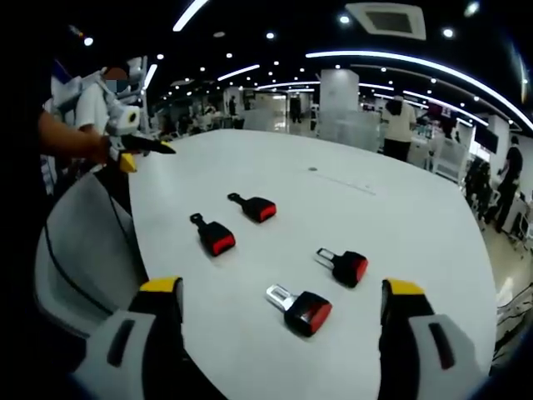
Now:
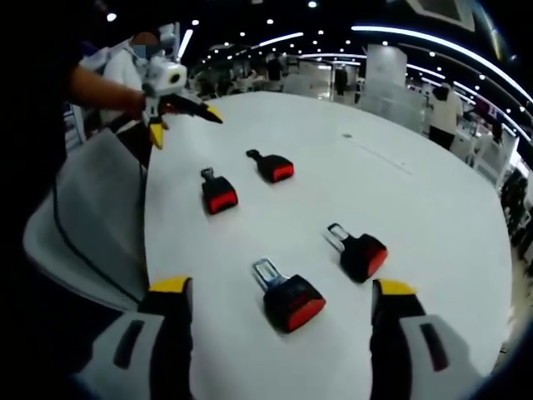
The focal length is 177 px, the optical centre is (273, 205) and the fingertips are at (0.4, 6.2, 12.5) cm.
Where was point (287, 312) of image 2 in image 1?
[307, 321]
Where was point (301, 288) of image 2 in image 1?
[313, 300]
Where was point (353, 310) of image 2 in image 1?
[354, 308]
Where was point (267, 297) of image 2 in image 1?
[288, 311]
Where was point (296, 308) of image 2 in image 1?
[312, 316]
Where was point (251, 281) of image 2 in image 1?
[267, 304]
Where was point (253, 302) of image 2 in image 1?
[273, 320]
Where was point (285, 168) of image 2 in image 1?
[269, 209]
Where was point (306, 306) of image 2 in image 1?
[319, 312]
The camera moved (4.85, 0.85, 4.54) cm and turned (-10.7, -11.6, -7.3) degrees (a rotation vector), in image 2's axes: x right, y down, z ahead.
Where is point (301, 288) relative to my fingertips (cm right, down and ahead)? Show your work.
Same point in image 1: (313, 300)
Lens distortion: noticeable, but triangulation still works here
Without the rotation = (313, 300) rotated by (10.7, 11.6, 7.3) degrees = (337, 271)
Disparity in x = 337 − 301 = 36 px
Pixels from centre = 337 − 273 = 64 px
Depth = (focal length × move right − pixels from centre × move ahead) ÷ disparity = (177 × 4.85 − 64 × 4.54) ÷ 36 = (858.45 − 290.56) ÷ 36 = 567.89 ÷ 36 = 15.8 cm
Right of the camera ≈ 2.8 cm
Down from the camera ≈ 8.2 cm
Offset = (right, down, depth) − fingertips = (2.8, 8.2, 15.8) − (0.4, 6.2, 12.5) = (2.4, 2.0, 3.3) cm
If I closed now, would that point be between the fingertips? no
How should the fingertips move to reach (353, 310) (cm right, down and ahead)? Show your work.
Same point in image 1: (354, 308)
Lens distortion: noticeable, but triangulation still works here
Without the rotation = (354, 308) rotated by (10.7, 11.6, 7.3) degrees = (379, 288)
Disparity in x = 379 − 353 = 26 px
Pixels from centre = 379 − 273 = 106 px
Depth = (focal length × move right − pixels from centre × move ahead) ÷ disparity = (177 × 4.85 − 106 × 4.54) ÷ 26 = (858.45 − 481.24) ÷ 26 = 377.21 ÷ 26 = 14.5 cm
Right of the camera ≈ 8.3 cm
Down from the camera ≈ 10.8 cm
Offset = (right, down, depth) − fingertips = (8.3, 10.8, 14.5) − (0.4, 6.2, 12.5) = (7.9, 4.6, 2.0) cm
If I closed now, would that point be between the fingertips? no
